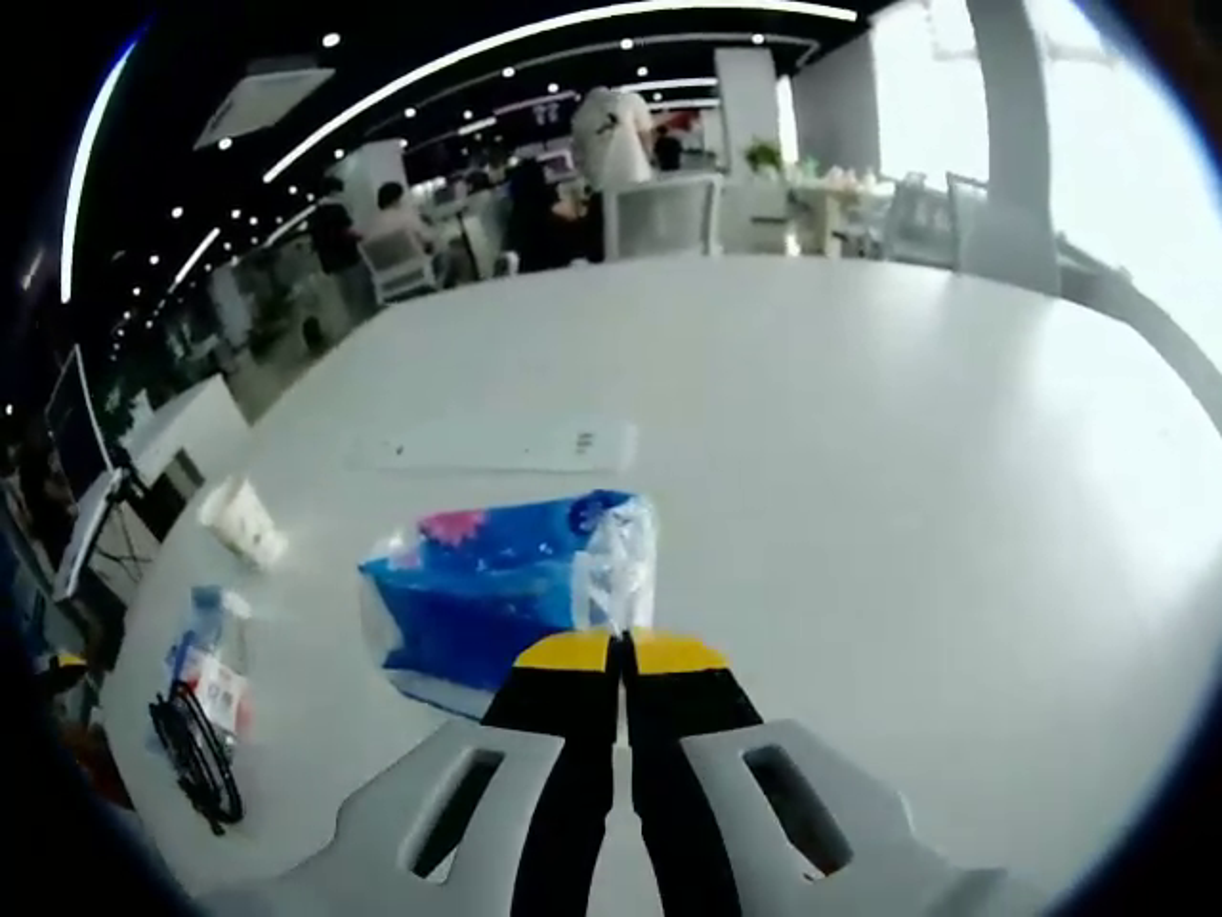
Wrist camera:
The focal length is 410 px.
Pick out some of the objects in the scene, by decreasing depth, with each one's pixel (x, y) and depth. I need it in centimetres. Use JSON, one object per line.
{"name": "computer monitor", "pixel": [556, 165], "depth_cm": 239.1}
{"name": "green potted plant", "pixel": [762, 155], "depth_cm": 234.9}
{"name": "white office chair", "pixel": [400, 266], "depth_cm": 233.3}
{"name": "white office chair", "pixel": [917, 222], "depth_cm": 141.0}
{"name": "white office chair", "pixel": [673, 214], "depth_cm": 124.6}
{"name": "white power strip", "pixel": [508, 444], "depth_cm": 34.3}
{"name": "blue tissue pack", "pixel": [476, 589], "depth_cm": 12.3}

